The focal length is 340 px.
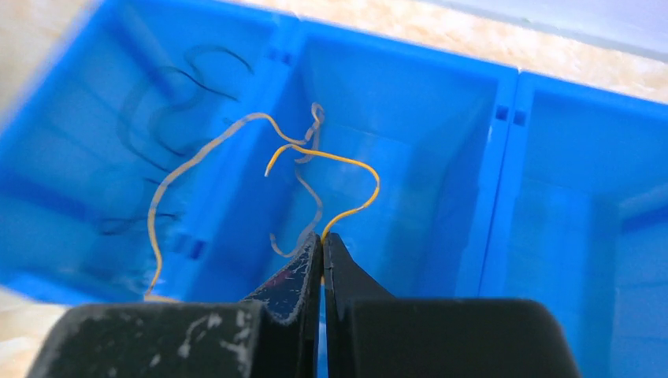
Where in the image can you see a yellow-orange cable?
[338,158]

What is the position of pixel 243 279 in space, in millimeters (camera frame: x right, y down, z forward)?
(-67, 64, 249)

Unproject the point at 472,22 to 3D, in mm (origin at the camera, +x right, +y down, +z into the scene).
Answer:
(153, -188, 375)

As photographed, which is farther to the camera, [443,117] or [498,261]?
[443,117]

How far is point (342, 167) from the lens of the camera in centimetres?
31.5

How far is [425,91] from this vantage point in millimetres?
246

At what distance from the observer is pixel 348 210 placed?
0.987 ft

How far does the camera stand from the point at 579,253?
28.3 cm

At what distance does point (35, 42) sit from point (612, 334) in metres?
0.63

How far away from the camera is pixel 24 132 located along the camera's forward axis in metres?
0.22

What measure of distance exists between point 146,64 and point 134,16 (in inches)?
1.60

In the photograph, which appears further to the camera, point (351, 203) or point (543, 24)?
point (543, 24)

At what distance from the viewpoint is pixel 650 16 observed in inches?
13.82

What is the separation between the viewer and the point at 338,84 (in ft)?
0.88

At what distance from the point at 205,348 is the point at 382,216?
0.898 feet

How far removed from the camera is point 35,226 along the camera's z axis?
0.24m

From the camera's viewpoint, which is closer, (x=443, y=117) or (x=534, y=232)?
(x=443, y=117)

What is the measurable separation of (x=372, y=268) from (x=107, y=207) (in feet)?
0.78
